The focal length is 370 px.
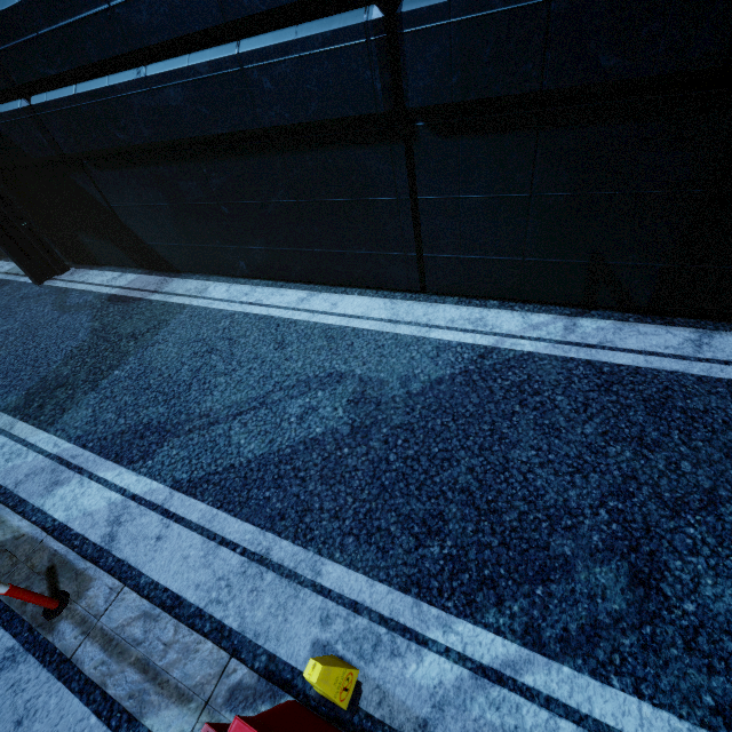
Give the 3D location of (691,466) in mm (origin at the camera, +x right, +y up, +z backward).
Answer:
(2660, -818, -2992)

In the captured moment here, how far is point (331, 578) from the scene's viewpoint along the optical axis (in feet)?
9.61

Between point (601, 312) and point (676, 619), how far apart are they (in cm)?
317

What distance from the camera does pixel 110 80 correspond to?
473 cm

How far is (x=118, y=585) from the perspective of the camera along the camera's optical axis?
10.5 ft

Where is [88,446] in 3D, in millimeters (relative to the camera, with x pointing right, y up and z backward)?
(-3410, -991, -4500)

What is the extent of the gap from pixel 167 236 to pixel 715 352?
8179 millimetres

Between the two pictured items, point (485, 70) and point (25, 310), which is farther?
point (25, 310)

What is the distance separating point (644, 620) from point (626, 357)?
248cm

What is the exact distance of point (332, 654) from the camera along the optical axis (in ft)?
8.41

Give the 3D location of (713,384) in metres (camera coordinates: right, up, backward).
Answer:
(3.28, -0.18, -3.46)

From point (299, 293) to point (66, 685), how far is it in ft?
16.5

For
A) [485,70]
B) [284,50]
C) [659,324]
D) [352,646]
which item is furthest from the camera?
[659,324]

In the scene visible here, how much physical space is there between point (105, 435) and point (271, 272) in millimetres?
3449

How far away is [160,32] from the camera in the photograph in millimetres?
3996

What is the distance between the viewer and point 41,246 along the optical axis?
825 cm

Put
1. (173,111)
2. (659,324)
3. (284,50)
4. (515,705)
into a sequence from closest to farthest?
(515,705) < (284,50) < (659,324) < (173,111)

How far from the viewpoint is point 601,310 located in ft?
14.5

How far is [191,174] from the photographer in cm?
551

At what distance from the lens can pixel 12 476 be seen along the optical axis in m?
4.42

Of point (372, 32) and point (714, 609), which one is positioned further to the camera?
point (372, 32)

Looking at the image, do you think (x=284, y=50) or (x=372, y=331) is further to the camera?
(x=372, y=331)

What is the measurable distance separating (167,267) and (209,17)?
4.80 metres
